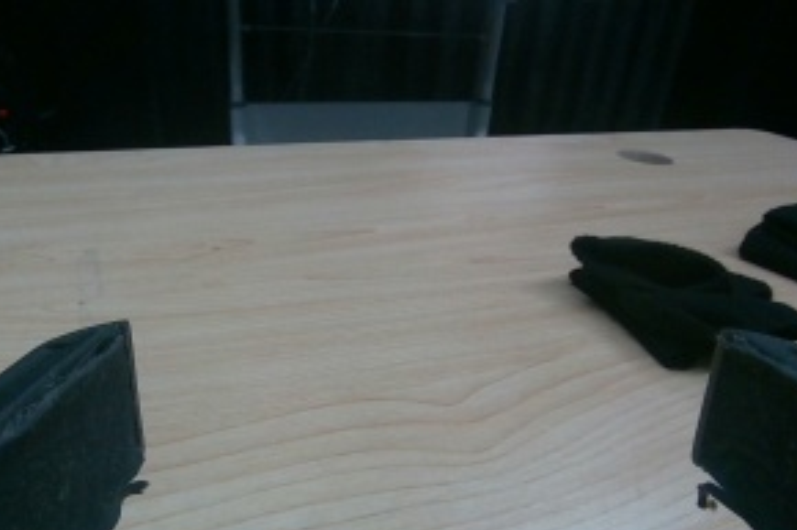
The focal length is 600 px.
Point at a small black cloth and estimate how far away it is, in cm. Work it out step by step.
Pixel: (669, 292)
Edge pixels: (657, 359), (707, 255)
Size in the image = sqrt((707 - 657)^2 + (359 - 255)^2) = 115 px
Actual size ≈ 5.0 cm
Depth = focal length * actual size / size in the image = 600 * 5.0 / 115 = 26.1 cm
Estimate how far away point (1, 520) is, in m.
0.060
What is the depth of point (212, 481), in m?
0.178
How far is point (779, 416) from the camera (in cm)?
7.5
